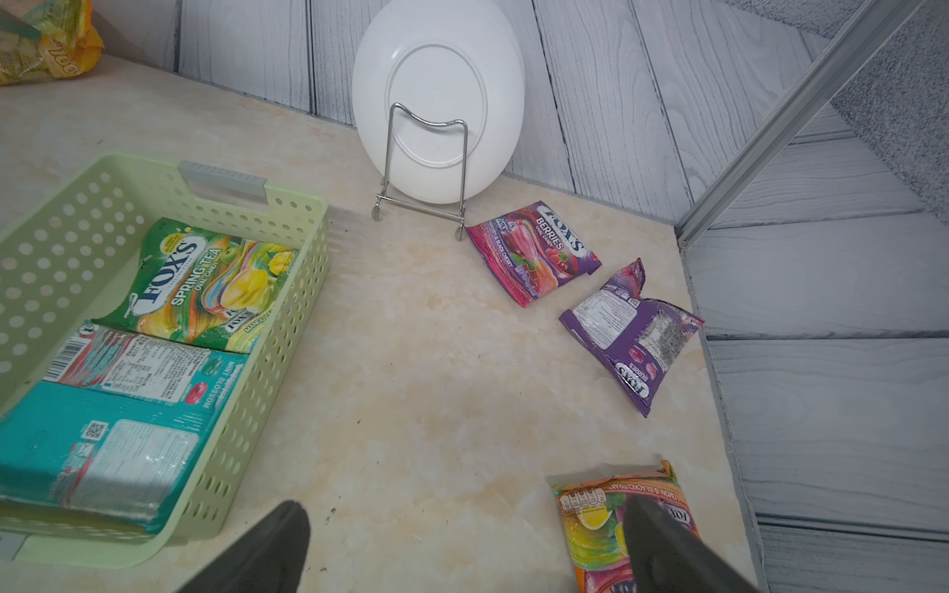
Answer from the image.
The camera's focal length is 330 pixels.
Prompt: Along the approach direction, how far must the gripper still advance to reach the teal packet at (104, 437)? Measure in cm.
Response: roughly 11.4 cm

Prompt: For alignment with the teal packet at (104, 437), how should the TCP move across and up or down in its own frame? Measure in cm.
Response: left by 26.7 cm, down by 9.3 cm

